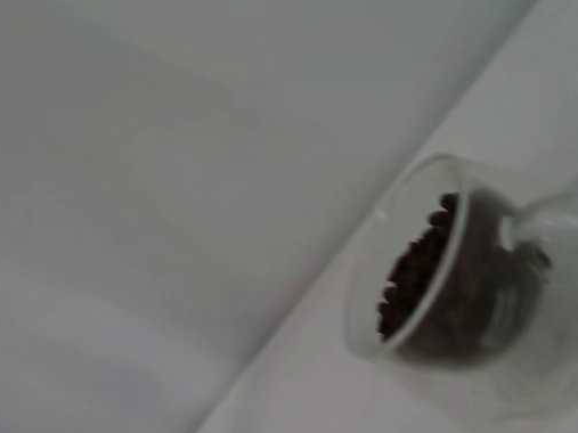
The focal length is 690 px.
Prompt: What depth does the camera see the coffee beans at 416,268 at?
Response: 278 millimeters from the camera.

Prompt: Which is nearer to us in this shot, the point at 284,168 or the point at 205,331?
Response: The point at 284,168.

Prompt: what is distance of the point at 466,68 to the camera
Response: Roughly 497 millimeters.

